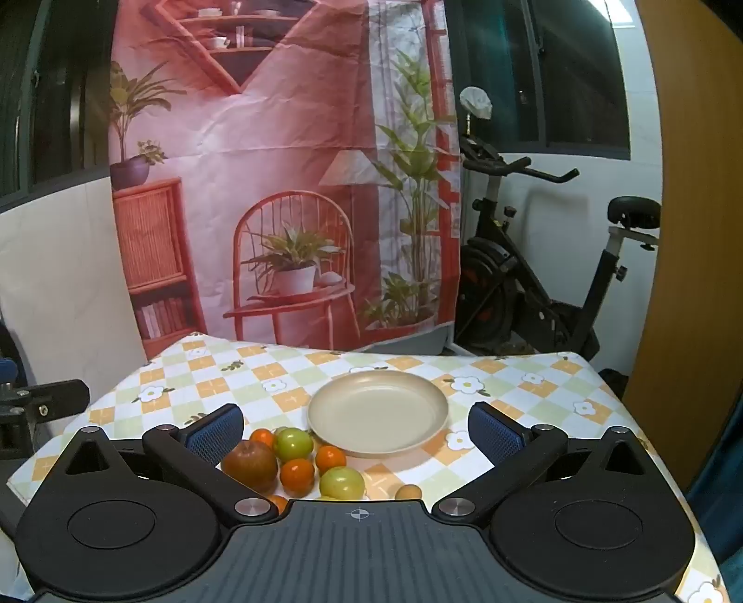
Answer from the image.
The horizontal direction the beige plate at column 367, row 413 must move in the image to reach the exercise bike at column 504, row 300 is right.
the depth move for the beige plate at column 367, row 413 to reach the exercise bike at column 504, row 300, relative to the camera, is farther
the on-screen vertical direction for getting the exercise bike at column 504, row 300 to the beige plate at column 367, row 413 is down
